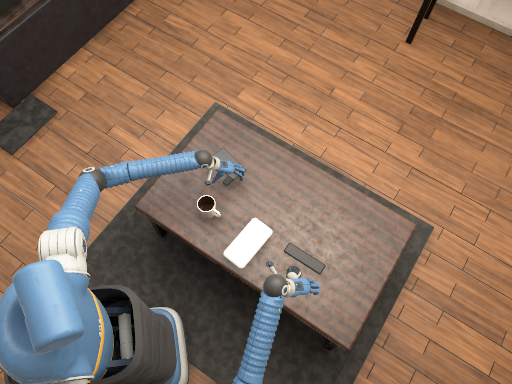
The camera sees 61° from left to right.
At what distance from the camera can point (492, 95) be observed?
3008mm

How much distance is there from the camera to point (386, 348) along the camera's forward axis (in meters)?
2.29

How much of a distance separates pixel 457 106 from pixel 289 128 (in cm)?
116.9

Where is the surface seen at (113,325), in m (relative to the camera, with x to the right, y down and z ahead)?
(-0.586, 0.549, 1.788)

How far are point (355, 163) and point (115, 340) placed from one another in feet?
5.63

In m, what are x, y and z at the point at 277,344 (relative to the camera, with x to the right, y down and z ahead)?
(0.112, 0.793, 2.263)

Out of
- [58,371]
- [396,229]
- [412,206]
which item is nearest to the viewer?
[58,371]

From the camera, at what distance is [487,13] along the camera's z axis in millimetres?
3151

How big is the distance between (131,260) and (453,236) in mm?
1868

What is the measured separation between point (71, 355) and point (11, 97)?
2.22 m

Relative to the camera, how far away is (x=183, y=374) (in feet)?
6.86

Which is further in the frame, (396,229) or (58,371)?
(396,229)

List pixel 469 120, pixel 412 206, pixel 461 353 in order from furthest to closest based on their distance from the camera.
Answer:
pixel 469 120 → pixel 412 206 → pixel 461 353

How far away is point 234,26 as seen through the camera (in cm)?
322.7

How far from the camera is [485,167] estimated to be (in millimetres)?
2764

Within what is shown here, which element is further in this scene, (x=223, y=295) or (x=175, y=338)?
(x=223, y=295)

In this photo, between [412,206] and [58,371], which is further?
[412,206]

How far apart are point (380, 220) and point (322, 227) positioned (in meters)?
0.29

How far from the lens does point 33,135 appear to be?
279.1cm

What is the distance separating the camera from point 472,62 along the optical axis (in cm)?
313.0

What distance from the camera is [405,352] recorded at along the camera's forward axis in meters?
2.28

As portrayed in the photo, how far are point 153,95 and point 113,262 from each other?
1.17 m

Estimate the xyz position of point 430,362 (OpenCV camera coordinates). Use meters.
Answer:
(0.908, 0.887, 2.263)
